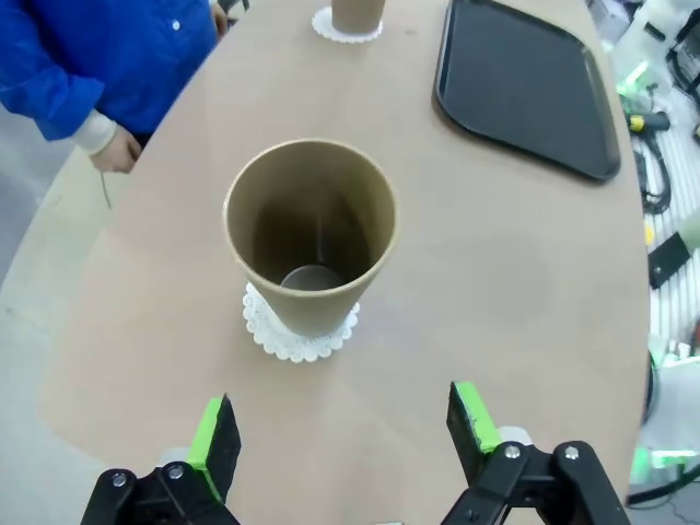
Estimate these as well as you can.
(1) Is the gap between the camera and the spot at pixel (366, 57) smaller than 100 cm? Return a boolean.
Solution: true
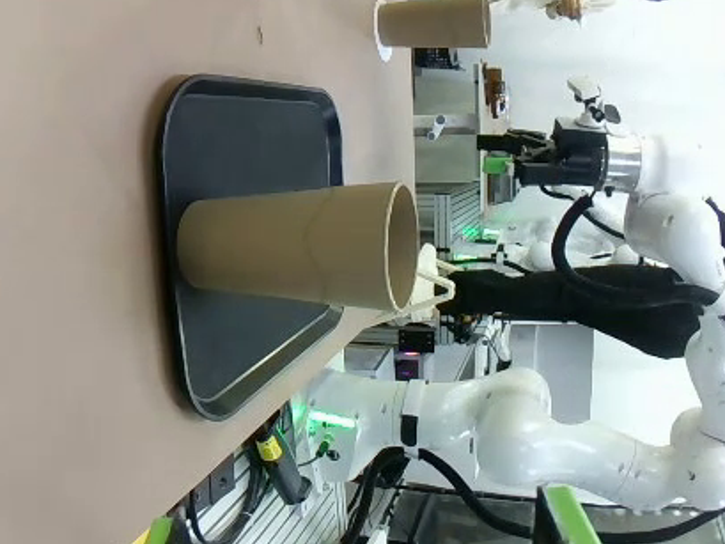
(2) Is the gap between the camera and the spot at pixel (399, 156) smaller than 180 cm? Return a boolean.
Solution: true
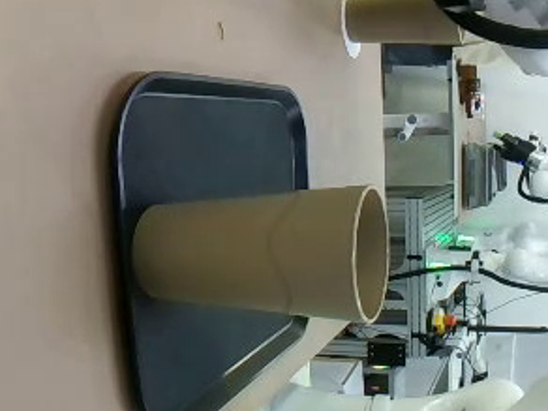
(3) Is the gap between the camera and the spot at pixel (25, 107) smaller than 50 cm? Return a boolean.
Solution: true
